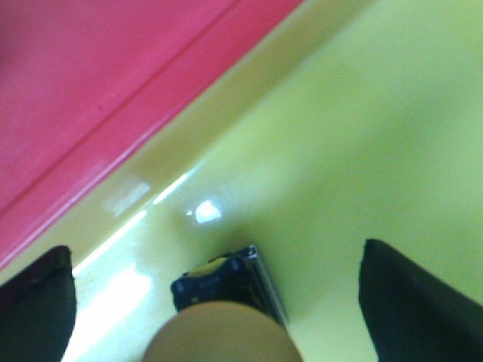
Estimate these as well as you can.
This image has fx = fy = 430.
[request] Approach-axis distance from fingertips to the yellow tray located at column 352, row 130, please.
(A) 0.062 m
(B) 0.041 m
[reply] (A) 0.062 m
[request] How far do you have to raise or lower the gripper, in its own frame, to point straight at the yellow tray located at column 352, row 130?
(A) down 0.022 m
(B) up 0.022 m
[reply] (B) up 0.022 m
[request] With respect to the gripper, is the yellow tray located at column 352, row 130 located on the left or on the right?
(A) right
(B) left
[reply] (A) right
